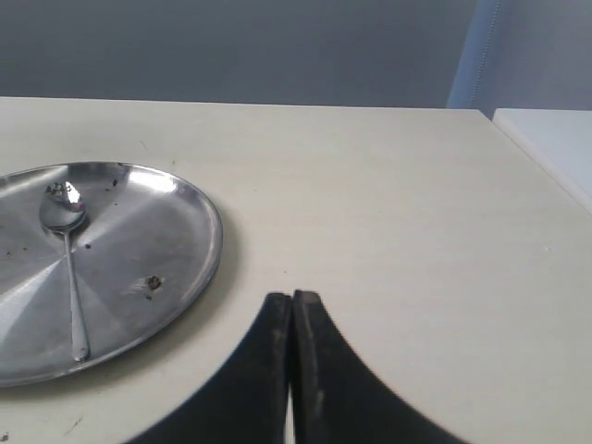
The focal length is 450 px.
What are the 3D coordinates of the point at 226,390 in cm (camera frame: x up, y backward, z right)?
(-3.0, -7.3, -1.1)

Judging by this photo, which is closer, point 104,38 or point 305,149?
point 305,149

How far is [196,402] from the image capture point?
6.9 centimetres

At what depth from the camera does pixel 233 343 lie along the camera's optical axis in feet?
1.080

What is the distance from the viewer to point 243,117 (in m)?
0.645

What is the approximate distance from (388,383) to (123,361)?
0.180 meters

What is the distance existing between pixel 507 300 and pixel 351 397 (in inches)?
14.15

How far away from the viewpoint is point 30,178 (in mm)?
459

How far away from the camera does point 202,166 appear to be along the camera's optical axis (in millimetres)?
526

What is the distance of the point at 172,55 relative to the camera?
812 mm

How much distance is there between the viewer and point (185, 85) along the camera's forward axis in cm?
84.4

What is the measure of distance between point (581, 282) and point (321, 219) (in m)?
0.239

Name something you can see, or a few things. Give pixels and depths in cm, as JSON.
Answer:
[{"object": "spoon", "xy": [67, 257], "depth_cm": 38.3}]

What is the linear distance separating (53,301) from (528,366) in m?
0.353

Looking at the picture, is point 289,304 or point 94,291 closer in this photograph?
point 289,304

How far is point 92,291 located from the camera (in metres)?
0.356

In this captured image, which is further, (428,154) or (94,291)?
(428,154)

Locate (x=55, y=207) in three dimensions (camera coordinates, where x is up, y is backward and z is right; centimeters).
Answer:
(-0.3, -41.3, -21.5)
